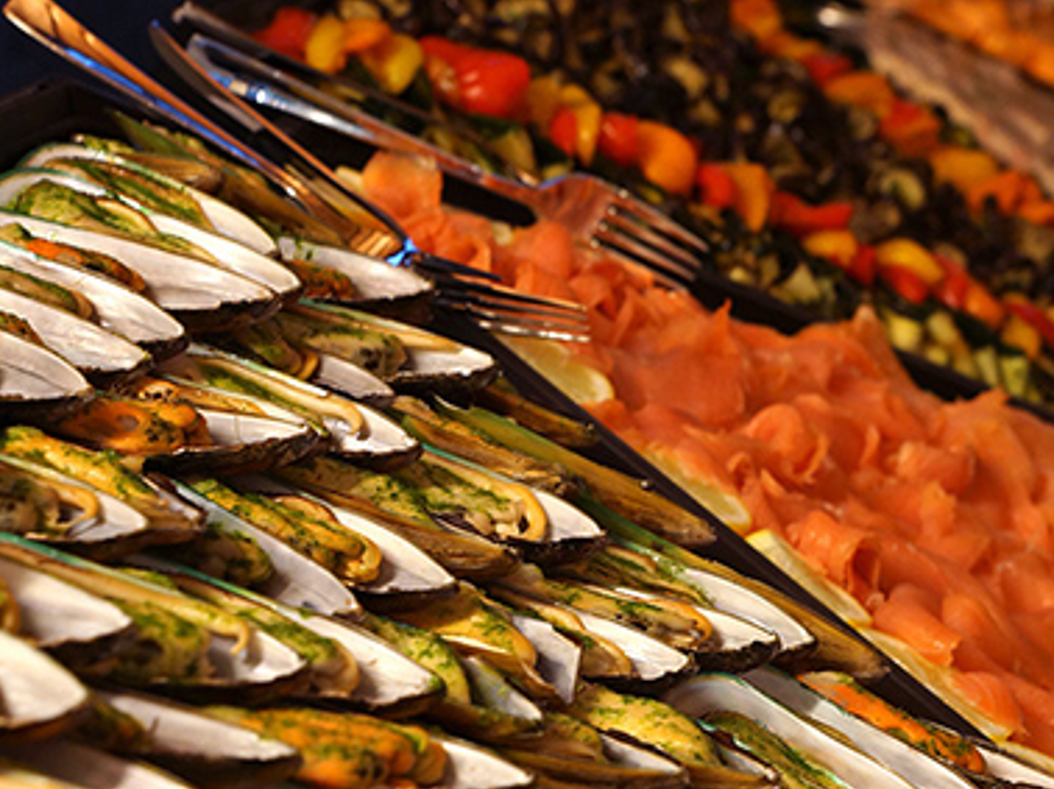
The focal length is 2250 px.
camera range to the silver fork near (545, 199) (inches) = 30
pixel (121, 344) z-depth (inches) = 19
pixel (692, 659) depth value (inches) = 20
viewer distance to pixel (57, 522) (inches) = 17
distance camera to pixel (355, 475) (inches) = 20
